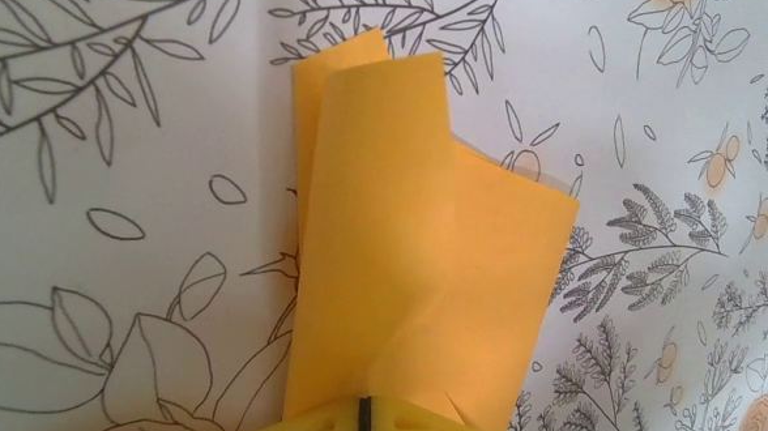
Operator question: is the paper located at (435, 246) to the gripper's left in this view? No.
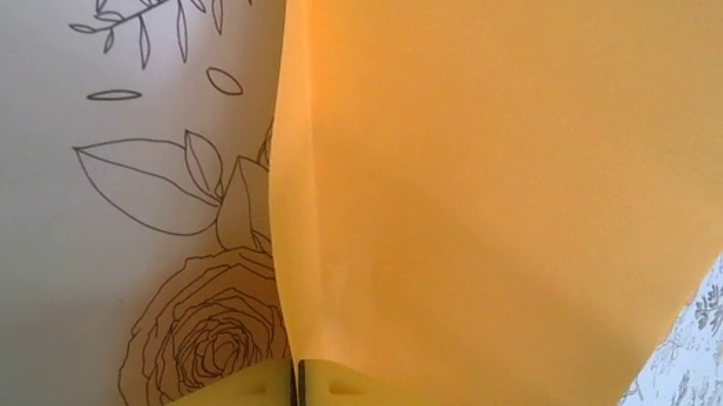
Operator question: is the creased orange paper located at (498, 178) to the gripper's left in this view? No.
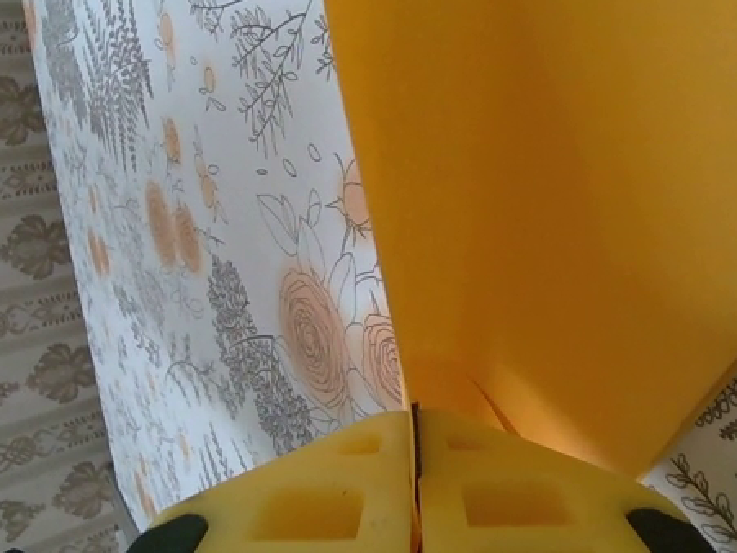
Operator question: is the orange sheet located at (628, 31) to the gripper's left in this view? No.
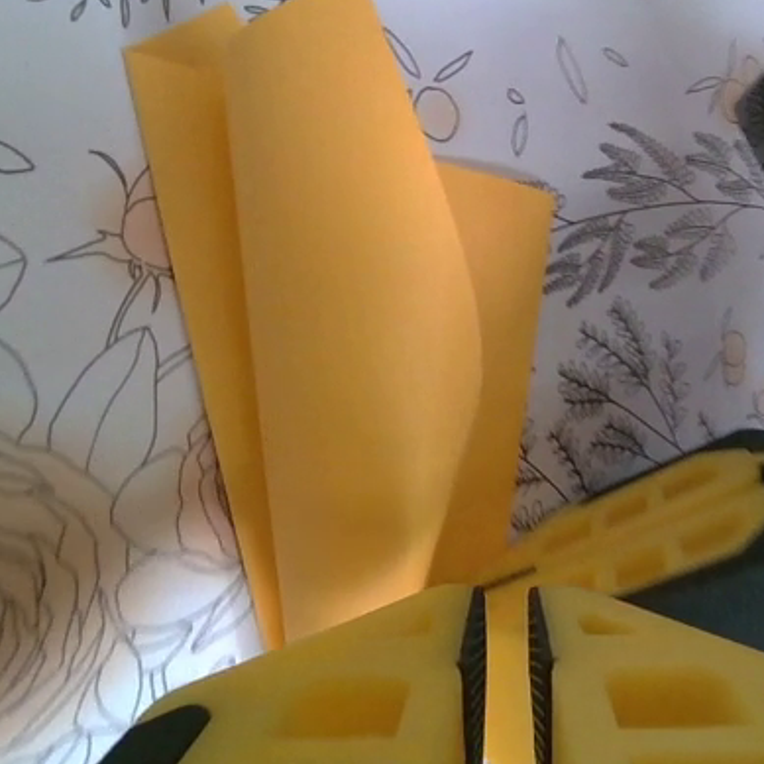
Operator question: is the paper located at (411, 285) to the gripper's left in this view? Yes.
